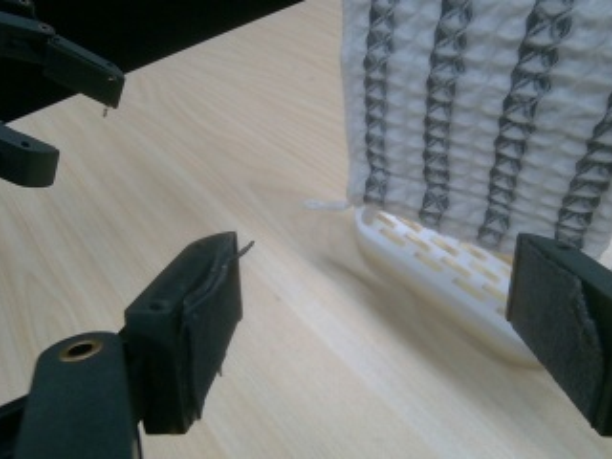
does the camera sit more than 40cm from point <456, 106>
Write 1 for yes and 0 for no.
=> 0
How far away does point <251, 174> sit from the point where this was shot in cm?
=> 37.2cm.
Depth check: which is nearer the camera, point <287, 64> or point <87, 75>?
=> Point <87, 75>.
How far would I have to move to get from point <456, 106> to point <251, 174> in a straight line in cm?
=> 22.7cm.
